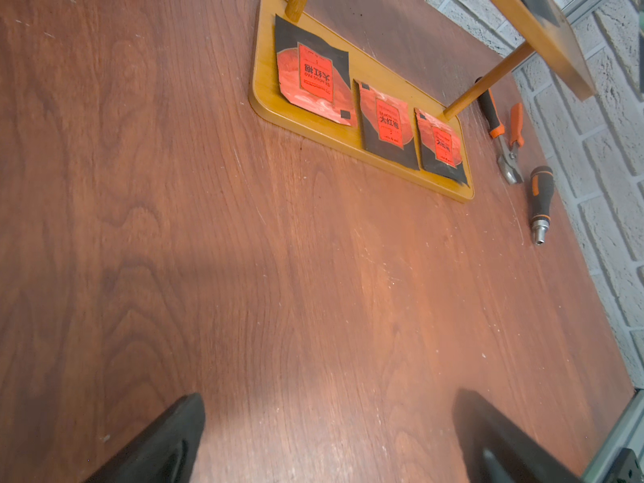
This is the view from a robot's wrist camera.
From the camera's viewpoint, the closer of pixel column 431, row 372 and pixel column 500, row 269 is pixel column 431, row 372.
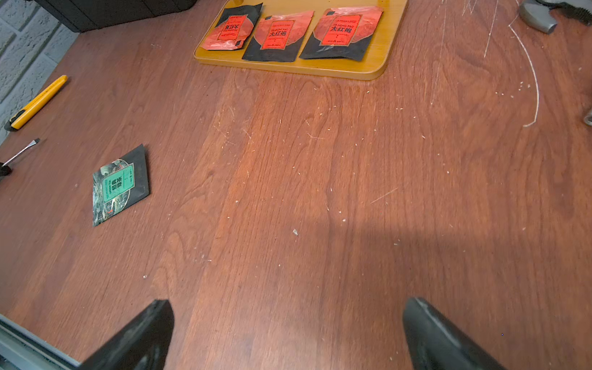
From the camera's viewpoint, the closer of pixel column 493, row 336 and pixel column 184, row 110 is pixel column 493, row 336.
